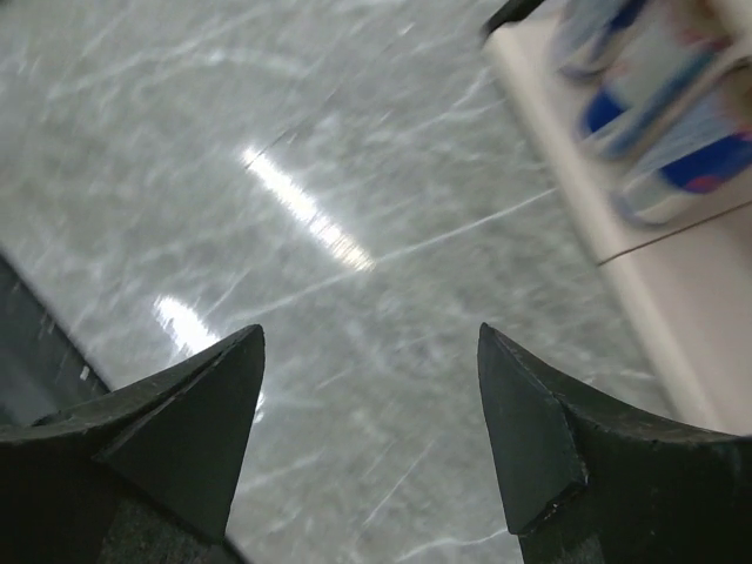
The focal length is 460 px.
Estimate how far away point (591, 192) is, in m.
0.375
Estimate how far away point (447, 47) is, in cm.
44.3
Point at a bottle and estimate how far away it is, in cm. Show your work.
Pixel: (703, 152)
Edges: (672, 126), (727, 181)
Size in the image = √((727 − 672)² + (181 − 126)²) = 78 px
Actual size ≈ 4.8 cm
Distance = focal length × actual size ÷ size in the image = 460 × 4.8 ÷ 78 = 28.3 cm
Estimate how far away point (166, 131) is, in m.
0.430
